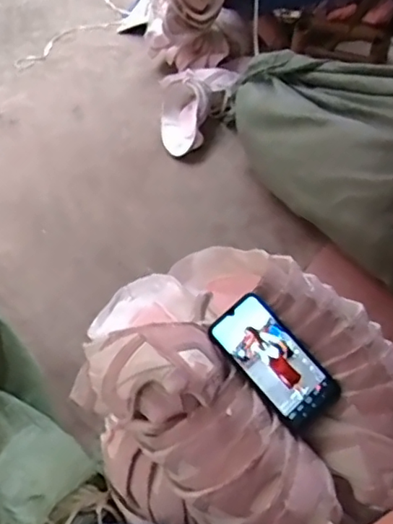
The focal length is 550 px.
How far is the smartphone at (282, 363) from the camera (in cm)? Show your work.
Edge pixels: (227, 309), (320, 413)
Real size across the view ~ 16.8 cm
Size in the image = sqrt((320 - 227)**2 + (413 - 309)**2) = 140 px
Distance = focal length * real size / size in the image = 550 * 16.8 / 140 = 66.0 cm
